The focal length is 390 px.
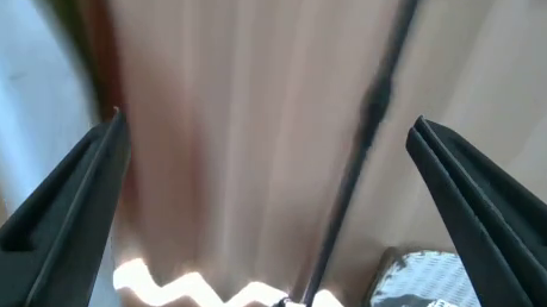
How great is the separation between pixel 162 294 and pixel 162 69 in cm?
72.1

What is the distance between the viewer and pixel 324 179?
0.81 m

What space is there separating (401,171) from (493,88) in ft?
0.72

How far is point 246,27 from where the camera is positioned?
59.6 centimetres

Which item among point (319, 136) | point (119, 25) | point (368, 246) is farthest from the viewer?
point (368, 246)

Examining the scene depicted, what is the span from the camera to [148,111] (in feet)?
2.22

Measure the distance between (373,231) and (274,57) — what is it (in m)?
0.50

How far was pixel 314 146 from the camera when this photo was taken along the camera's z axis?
75.3 cm

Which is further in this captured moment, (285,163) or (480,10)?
(285,163)

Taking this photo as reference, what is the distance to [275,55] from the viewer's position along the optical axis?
2.052 ft

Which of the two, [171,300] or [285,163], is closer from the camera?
[285,163]

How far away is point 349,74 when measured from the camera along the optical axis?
2.164ft

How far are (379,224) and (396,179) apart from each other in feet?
0.46

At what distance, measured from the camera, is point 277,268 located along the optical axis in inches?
39.44

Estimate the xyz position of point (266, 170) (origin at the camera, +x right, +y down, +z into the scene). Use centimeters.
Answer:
(-1.4, 3.5, 77.4)

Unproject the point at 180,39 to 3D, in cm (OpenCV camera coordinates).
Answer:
(-14.5, -17.8, 60.0)

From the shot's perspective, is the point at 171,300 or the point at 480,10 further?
the point at 171,300

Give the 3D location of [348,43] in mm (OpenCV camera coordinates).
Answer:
(118, -174, 625)

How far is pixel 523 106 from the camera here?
71.2 centimetres

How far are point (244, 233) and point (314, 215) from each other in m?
0.16

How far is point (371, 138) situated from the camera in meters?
0.74

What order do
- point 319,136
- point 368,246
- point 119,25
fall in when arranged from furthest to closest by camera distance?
point 368,246, point 319,136, point 119,25

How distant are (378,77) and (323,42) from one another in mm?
114
